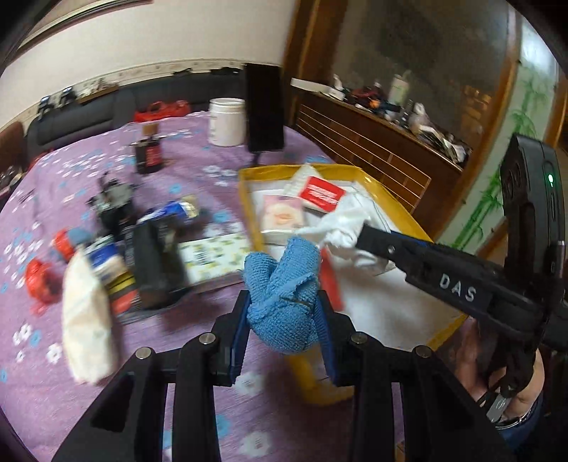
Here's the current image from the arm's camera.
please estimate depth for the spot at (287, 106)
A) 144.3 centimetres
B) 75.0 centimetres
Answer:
A)
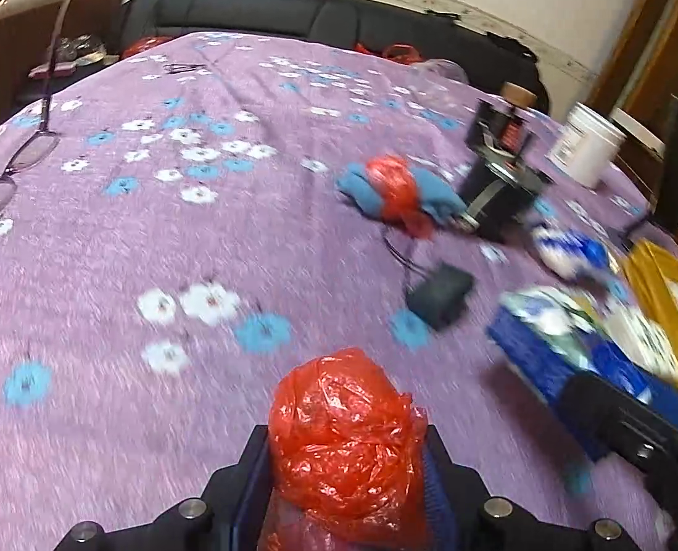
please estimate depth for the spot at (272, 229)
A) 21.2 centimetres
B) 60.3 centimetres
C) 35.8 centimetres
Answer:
A)
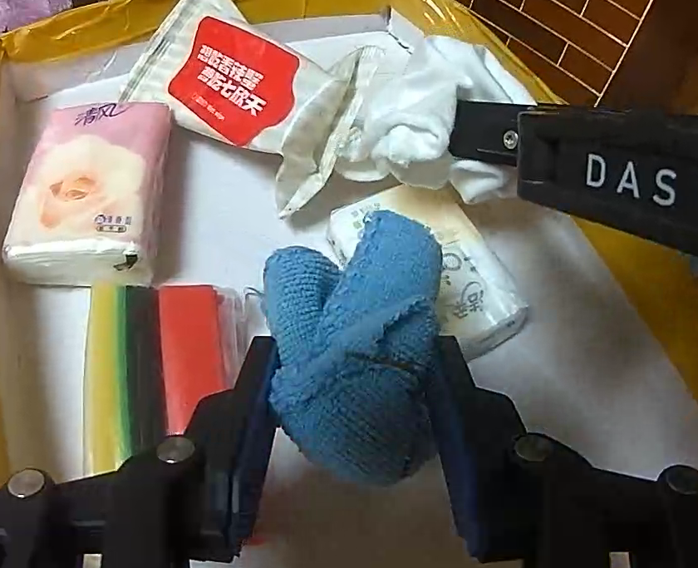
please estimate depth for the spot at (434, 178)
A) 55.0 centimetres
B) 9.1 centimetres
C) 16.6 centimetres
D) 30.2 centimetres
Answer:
C)
